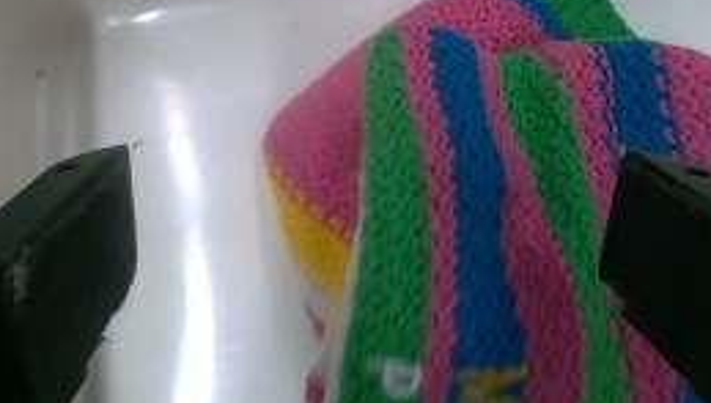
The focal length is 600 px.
Q1. What's the range from the camera to the point at column 640, row 116?
(A) 0.239 m
(B) 0.157 m
A1. B

Q2. What's the range from the camera to the point at column 322, row 154?
(A) 0.091 m
(B) 0.157 m
(C) 0.274 m
A2. B

Q3. How far back from the lens is the point at column 328, row 185?
(A) 0.086 m
(B) 0.156 m
A3. B

Q4. ok so the point at column 451, row 382 and the point at column 706, row 105, which one is further away from the camera in this shot
(A) the point at column 451, row 382
(B) the point at column 706, row 105
A4. B

Q5. Answer this for the image: the point at column 102, row 127 closer to the camera than the point at column 341, row 190?
(A) Yes
(B) No
A5. B

